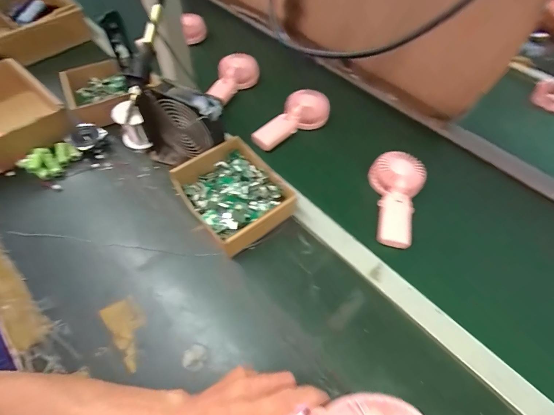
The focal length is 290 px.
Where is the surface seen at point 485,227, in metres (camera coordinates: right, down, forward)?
(0.496, 0.048, 0.685)

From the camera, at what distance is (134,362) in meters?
0.358

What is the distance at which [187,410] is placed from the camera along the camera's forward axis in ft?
0.944

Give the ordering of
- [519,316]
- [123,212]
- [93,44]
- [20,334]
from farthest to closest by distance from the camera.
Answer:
[93,44] > [519,316] > [123,212] > [20,334]

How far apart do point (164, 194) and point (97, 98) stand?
0.286 m

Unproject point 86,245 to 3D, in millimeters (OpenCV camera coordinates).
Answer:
(-291, 58, 440)

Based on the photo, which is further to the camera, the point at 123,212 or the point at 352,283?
the point at 123,212

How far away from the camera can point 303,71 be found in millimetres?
690

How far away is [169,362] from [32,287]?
22.1 cm

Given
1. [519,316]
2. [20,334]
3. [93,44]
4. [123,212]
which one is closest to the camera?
[20,334]

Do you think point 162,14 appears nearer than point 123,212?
Yes

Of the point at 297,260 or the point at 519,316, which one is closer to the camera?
the point at 297,260

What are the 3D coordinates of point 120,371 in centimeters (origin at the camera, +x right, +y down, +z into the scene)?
(-19.1, 20.0, 35.0)

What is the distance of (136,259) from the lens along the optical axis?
17.01 inches

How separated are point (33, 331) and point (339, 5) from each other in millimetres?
1019

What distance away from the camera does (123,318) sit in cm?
38.1

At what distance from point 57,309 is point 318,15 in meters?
0.913

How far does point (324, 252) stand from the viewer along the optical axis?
446mm

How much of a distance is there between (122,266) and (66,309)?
8.2cm

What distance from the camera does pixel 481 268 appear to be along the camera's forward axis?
68.3cm

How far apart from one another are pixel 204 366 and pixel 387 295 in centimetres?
26.7

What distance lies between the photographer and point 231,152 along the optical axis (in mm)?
527

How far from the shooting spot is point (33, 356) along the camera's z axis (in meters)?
0.355
